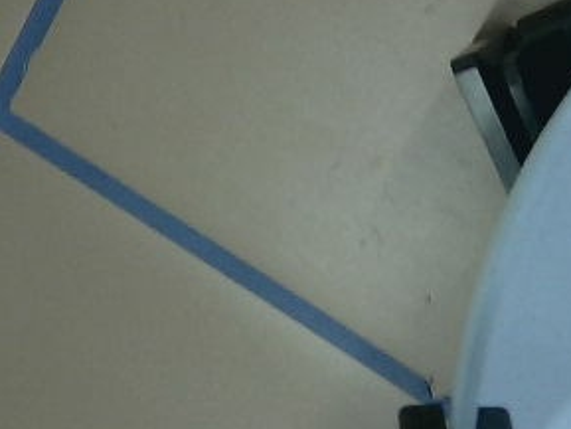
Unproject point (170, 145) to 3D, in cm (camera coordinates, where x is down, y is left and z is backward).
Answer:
(-2.8, 4.5, -37.1)

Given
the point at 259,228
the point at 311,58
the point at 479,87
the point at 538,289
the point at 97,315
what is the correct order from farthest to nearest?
the point at 97,315 → the point at 259,228 → the point at 311,58 → the point at 479,87 → the point at 538,289

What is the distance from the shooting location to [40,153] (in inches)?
15.17

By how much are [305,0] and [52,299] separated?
0.547 feet

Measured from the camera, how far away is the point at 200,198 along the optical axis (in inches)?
14.71

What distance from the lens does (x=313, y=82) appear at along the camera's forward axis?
1.138 feet

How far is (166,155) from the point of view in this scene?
372 mm

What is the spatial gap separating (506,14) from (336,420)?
0.176 m

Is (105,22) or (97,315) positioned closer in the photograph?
(105,22)

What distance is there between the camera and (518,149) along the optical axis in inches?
10.31

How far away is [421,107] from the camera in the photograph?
33.8cm

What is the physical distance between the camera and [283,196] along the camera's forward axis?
0.364 meters

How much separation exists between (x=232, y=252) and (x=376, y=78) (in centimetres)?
9.2

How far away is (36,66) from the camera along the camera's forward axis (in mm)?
377

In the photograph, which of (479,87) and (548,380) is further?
(479,87)

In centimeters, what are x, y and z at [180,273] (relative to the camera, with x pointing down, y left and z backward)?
(2.3, 4.1, -38.2)

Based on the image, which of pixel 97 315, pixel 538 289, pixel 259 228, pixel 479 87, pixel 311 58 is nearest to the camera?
pixel 538 289

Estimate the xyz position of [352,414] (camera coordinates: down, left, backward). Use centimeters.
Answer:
(8.0, -2.7, -38.1)

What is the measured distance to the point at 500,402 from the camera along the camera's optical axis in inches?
7.07

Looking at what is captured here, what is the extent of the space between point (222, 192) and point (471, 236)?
9.9 cm

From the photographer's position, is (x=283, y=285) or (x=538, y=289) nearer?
(x=538, y=289)

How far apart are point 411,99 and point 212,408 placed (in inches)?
6.14

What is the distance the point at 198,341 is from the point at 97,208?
67 millimetres
